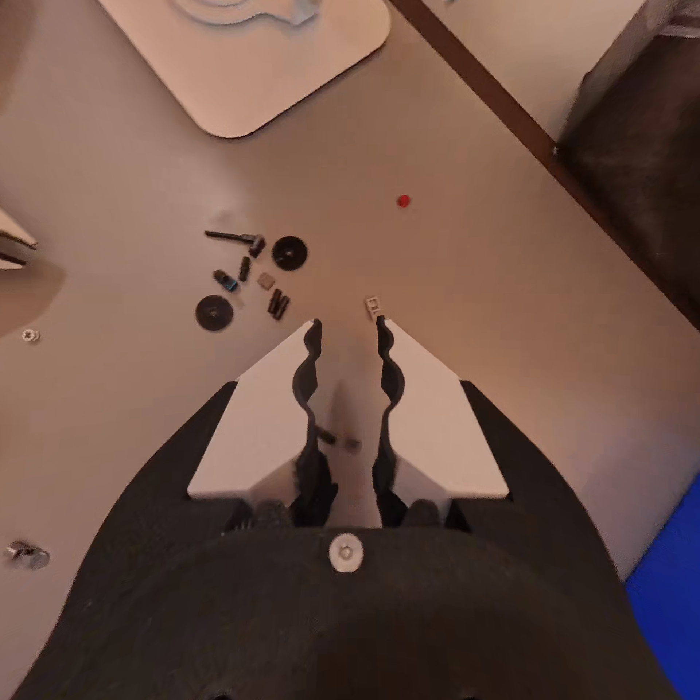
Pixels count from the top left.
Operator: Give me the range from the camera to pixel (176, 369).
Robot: 19.0 cm
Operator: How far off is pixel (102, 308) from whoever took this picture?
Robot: 19.4 cm
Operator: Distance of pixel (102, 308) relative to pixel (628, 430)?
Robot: 35.2 cm
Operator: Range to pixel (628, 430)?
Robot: 19.0 cm
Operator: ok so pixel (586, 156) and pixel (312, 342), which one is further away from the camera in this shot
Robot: pixel (586, 156)
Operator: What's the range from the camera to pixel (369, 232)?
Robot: 20.4 cm
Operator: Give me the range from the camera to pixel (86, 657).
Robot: 4.0 cm
